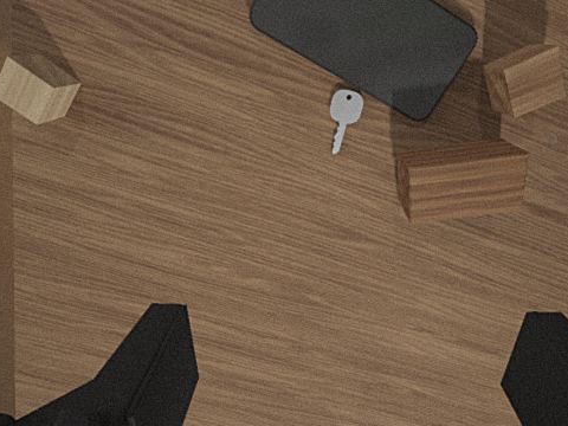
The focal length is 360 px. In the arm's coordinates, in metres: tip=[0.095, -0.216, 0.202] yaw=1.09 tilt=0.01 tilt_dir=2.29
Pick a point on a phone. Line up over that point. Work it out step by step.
Phone: pixel (375, 45)
Where the gripper would land: (327, 135)
Gap right in the picture ≈ 0.029 m
Gap up in the picture ≈ 0.063 m
Picture right, in the arm's axes = (cos(yaw), sin(yaw)) = (cos(1.09), sin(1.09)) = (0.462, 0.887)
Picture up, in the arm's axes = (-sin(yaw), cos(yaw)) = (-0.887, 0.462)
Move = gap right · picture right + gap up · picture up = 0.029 · (0.462, 0.887) + 0.063 · (-0.887, 0.462) = (-0.042, 0.055) m
Target = tip + move = (0.095, -0.216) + (-0.042, 0.055) = (0.053, -0.161) m
Distance to move = √((-0.042)² + 0.055²) = 0.069 m
Lined up already (within 0.02 m)? 0.069 ≥ 0.02, so no
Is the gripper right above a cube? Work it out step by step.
Cube: pixel (36, 88)
Where the gripper would land: (327, 135)
Gap right in the picture ≈ -0.188 m
Gap up in the picture ≈ 0.034 m
Picture right, in the arm's axes = (cos(yaw), sin(yaw)) = (cos(1.09), sin(1.09)) = (0.462, 0.887)
Picture up, in the arm's axes = (-sin(yaw), cos(yaw)) = (-0.887, 0.462)
Move = gap right · picture right + gap up · picture up = -0.188 · (0.462, 0.887) + 0.034 · (-0.887, 0.462) = (-0.117, -0.151) m
Target = tip + move = (0.095, -0.216) + (-0.117, -0.151) = (-0.022, -0.367) m
Distance to move = √((-0.117)² + (-0.151)²) = 0.191 m
Lined up (within 0.02 m)? 0.191 ≥ 0.02, so no
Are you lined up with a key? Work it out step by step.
Key: pixel (344, 113)
Where the gripper would land: (327, 135)
Gap right in the picture ≈ 0.012 m
Gap up in the picture ≈ 0.018 m
Picture right, in the arm's axes = (cos(yaw), sin(yaw)) = (cos(1.09), sin(1.09)) = (0.462, 0.887)
Picture up, in the arm's axes = (-sin(yaw), cos(yaw)) = (-0.887, 0.462)
Move = gap right · picture right + gap up · picture up = 0.012 · (0.462, 0.887) + 0.018 · (-0.887, 0.462) = (-0.010, 0.019) m
Target = tip + move = (0.095, -0.216) + (-0.010, 0.019) = (0.085, -0.197) m
Distance to move = √((-0.010)² + 0.019²) = 0.021 m
Lined up (within 0.02 m)? 0.021 ≥ 0.02, so no
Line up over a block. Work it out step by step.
Block: pixel (462, 180)
Where the gripper would land: (327, 135)
Gap right in the picture ≈ 0.091 m
Gap up in the picture ≈ -0.018 m
Picture right, in the arm's axes = (cos(yaw), sin(yaw)) = (cos(1.09), sin(1.09)) = (0.462, 0.887)
Picture up, in the arm's axes = (-sin(yaw), cos(yaw)) = (-0.887, 0.462)
Move = gap right · picture right + gap up · picture up = 0.091 · (0.462, 0.887) + (-0.018) · (-0.887, 0.462) = (0.058, 0.072) m
Target = tip + move = (0.095, -0.216) + (0.058, 0.072) = (0.153, -0.144) m
Distance to move = √(0.058² + 0.072²) = 0.092 m
Lined up already (within 0.02 m)? 0.092 ≥ 0.02, so no
